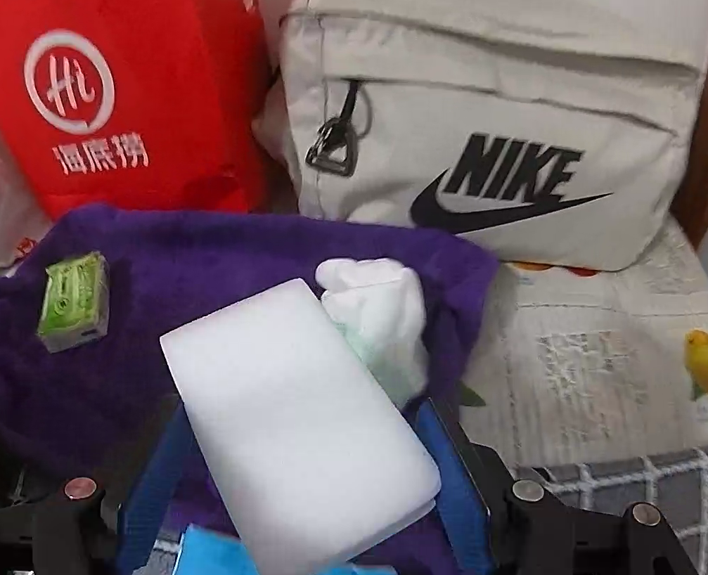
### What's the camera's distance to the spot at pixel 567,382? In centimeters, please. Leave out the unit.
25.1

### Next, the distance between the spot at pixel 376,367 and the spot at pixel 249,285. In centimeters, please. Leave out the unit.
13.0

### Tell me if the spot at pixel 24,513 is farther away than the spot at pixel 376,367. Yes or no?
No.

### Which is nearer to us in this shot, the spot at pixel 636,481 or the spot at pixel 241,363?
spot at pixel 241,363

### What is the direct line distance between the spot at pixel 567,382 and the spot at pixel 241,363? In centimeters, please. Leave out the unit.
22.1

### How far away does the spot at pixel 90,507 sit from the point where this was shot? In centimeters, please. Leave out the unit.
6.5

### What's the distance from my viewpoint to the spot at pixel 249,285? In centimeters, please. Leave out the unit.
30.4

